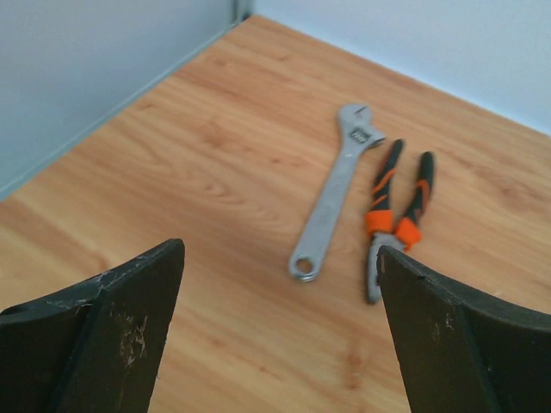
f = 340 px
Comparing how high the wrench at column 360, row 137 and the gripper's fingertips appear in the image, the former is higher.
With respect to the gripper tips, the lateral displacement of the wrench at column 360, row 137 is 8.7 cm to the right.
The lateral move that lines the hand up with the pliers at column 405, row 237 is 11.2 cm to the right.
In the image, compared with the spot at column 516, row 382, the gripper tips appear higher.
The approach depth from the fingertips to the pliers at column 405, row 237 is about 9.8 cm.
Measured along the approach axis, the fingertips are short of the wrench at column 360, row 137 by 23.2 cm.
